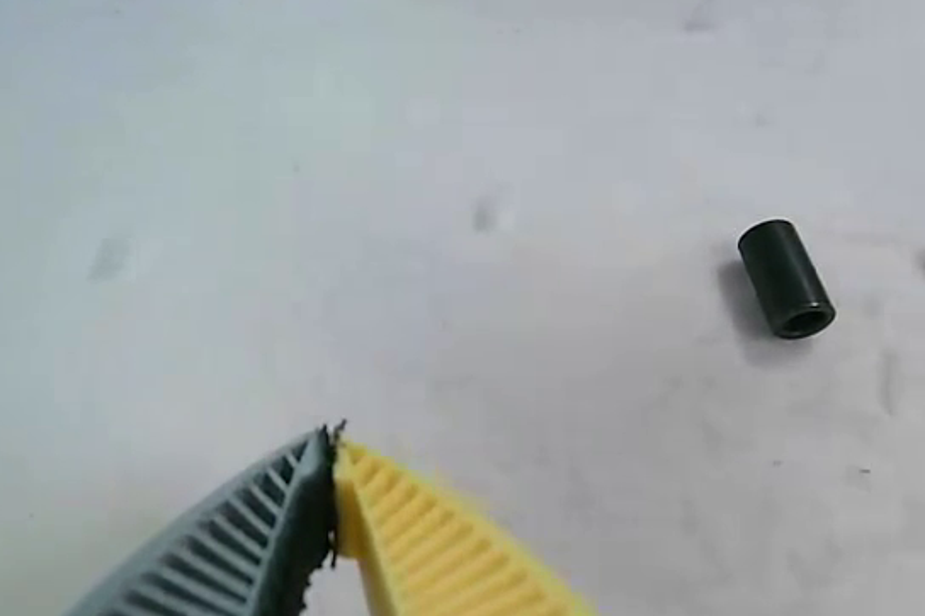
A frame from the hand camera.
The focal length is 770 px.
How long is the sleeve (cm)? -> ~4 cm
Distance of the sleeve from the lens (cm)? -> ~23 cm
